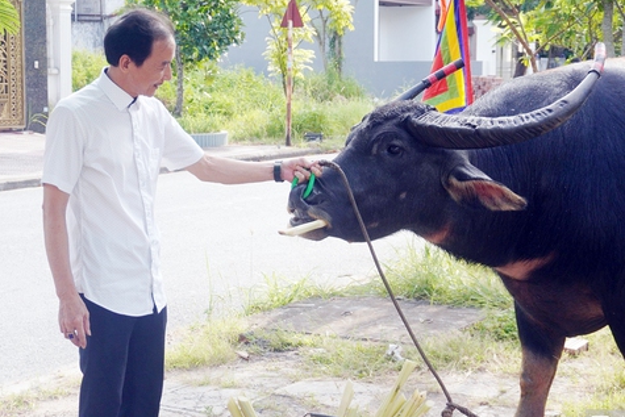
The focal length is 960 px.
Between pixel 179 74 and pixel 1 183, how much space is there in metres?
5.60

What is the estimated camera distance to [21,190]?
1186 centimetres

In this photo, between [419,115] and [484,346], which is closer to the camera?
[419,115]

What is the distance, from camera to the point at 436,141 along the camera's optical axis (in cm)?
328

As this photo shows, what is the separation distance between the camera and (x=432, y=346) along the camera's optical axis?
16.2 ft

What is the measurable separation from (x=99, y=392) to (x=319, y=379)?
5.76ft

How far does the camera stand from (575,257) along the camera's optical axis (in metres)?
3.40

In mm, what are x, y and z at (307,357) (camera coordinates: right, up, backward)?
(-27, -767, -4934)

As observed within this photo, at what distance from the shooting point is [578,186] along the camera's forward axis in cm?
338

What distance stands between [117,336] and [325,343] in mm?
2207

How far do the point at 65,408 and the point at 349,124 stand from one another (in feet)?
44.4

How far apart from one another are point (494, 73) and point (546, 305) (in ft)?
101

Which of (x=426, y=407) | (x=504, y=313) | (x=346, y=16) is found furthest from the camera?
(x=346, y=16)

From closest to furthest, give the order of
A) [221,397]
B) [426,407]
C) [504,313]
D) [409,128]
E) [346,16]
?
[426,407] → [409,128] → [221,397] → [504,313] → [346,16]

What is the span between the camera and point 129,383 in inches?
126

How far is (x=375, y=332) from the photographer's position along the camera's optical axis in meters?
5.39

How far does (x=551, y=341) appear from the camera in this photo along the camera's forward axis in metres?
3.79

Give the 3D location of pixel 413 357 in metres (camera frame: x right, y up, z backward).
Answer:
(0.52, -0.76, -4.90)

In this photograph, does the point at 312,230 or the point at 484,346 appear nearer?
the point at 312,230

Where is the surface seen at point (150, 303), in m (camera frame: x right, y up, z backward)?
(-0.52, -0.31, -3.08)

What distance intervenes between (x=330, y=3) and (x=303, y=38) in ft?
3.31

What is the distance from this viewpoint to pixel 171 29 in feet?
10.3

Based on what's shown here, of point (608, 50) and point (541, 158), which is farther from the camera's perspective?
point (608, 50)
